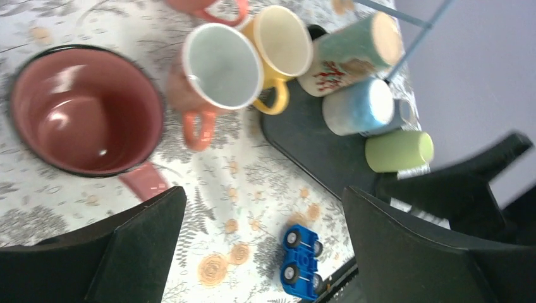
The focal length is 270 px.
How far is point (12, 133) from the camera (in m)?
0.235
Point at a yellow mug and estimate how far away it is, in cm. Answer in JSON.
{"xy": [276, 31], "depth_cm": 33.0}
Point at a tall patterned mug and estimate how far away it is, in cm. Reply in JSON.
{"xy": [356, 52], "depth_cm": 36.5}
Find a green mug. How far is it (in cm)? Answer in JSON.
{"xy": [399, 151], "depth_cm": 49.4}
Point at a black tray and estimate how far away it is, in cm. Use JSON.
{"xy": [328, 154], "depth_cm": 48.0}
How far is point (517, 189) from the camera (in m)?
0.656
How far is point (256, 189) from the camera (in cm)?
38.5
